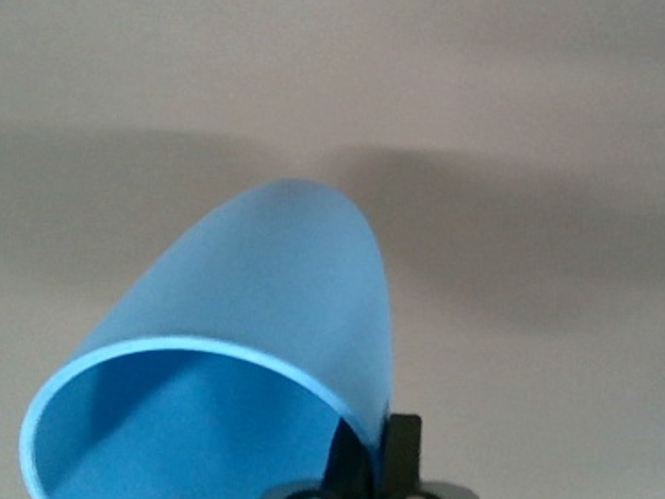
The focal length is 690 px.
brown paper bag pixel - no brown paper bag visible
farther from viewpoint the spot at pixel (473, 383) vs the spot at pixel (588, 41) - the spot at pixel (473, 383)
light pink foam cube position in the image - no light pink foam cube in view
